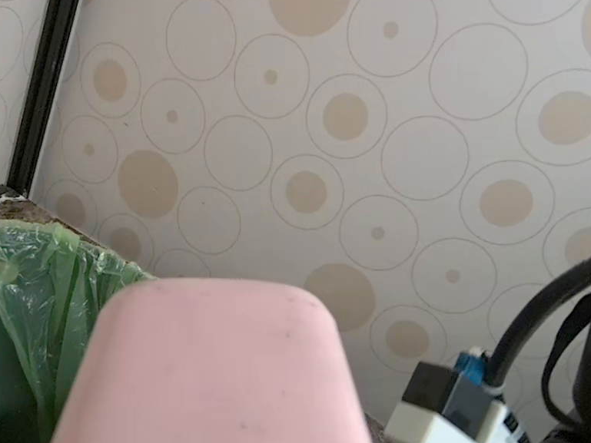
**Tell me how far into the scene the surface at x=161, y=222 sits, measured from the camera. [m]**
0.809 m.

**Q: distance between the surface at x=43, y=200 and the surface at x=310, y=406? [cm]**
88.1 cm

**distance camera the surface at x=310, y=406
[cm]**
Its depth is about 8.3 cm.

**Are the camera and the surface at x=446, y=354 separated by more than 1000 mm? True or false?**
False

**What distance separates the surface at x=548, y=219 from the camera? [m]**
Depth: 0.702 m.

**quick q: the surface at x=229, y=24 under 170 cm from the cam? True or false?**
True

